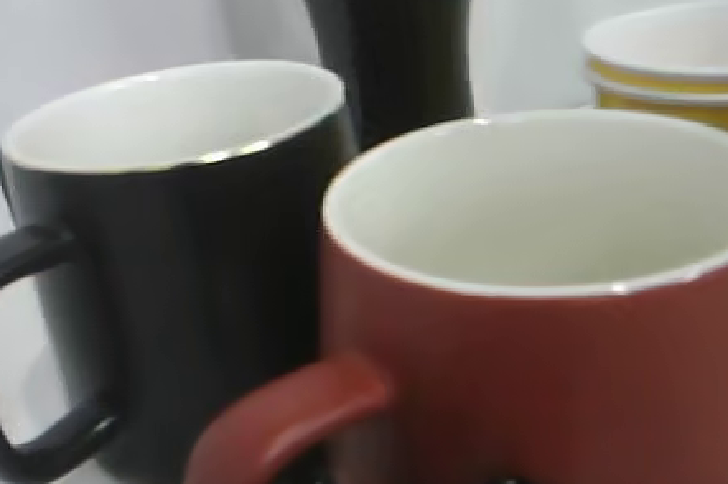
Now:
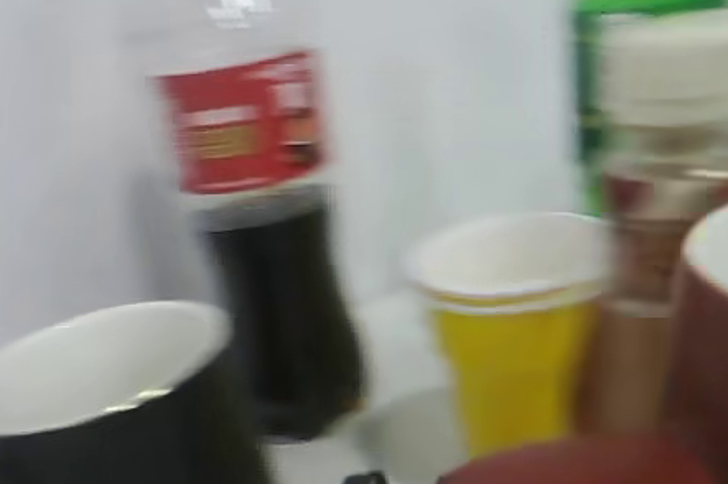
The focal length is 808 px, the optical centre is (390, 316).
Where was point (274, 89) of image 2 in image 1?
out of view
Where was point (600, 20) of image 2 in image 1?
out of view
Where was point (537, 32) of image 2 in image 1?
out of view
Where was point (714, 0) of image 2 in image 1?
out of view
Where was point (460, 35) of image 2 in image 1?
out of view
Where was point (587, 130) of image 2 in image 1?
out of view
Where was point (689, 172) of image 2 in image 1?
out of view
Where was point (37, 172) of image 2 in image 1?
out of view
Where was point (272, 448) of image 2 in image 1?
hidden
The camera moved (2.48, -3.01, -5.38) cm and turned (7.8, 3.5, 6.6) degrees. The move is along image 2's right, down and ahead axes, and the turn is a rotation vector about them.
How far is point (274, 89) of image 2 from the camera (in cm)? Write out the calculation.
In image 1: out of view, so can't triangulate
Estimated depth ≈ 29.3 cm
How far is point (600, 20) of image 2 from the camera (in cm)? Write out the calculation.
In image 1: out of view, so can't triangulate
Estimated depth ≈ 28.2 cm
